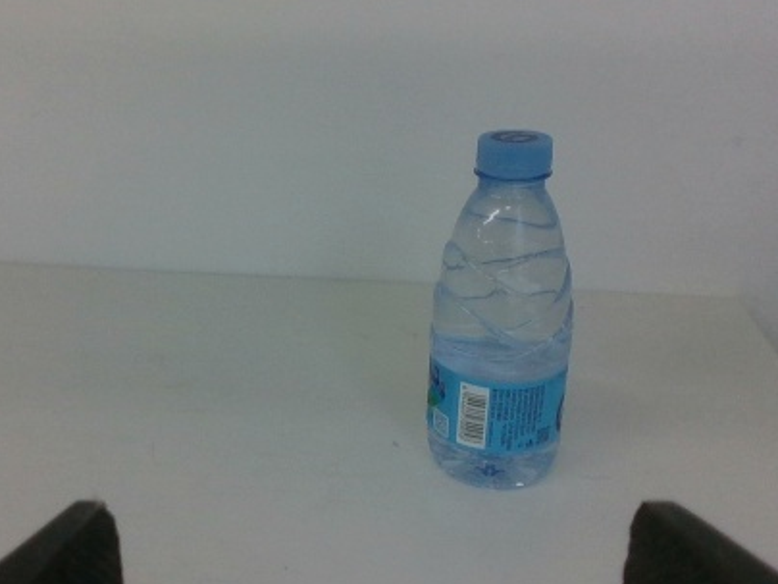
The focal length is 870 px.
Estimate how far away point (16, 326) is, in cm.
59.0
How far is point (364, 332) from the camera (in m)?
0.580
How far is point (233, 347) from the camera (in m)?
0.560
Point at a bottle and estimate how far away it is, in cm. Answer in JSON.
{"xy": [505, 313], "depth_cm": 38.0}
